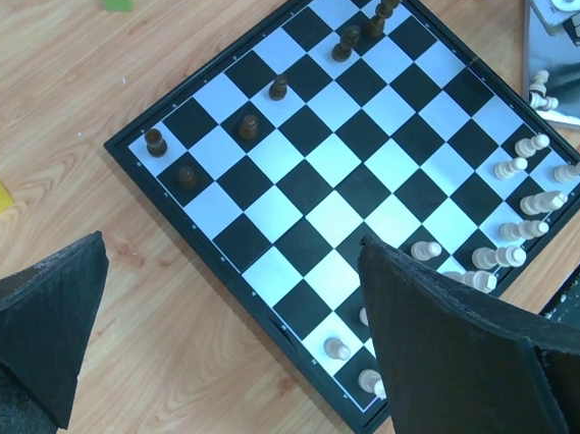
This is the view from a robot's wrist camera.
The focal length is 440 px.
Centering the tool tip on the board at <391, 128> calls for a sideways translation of 139 mm to the right.
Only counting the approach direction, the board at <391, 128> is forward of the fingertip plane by 210 mm.
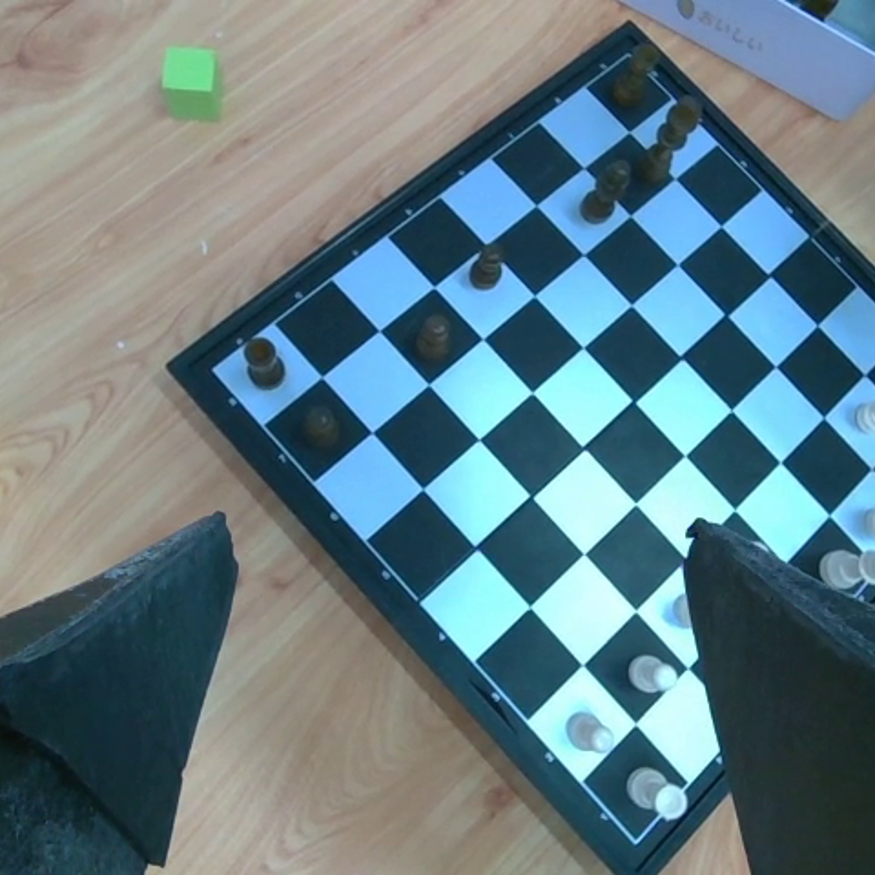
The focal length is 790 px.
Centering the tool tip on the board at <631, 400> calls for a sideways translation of 82 mm to the right.
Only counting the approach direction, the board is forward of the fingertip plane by 181 mm.
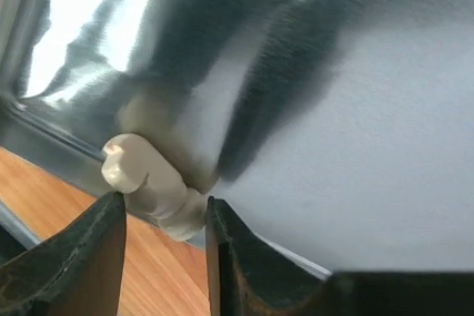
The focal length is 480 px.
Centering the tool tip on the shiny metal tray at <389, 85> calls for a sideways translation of 56 mm to the right.
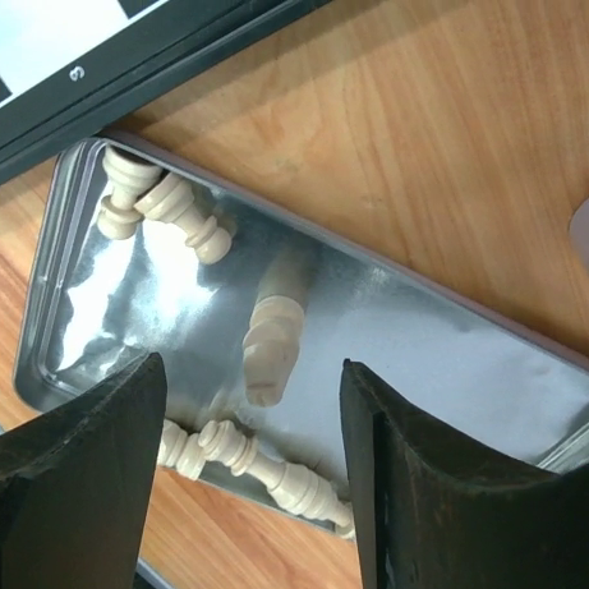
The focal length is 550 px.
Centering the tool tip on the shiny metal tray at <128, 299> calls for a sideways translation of 42 mm to the left.
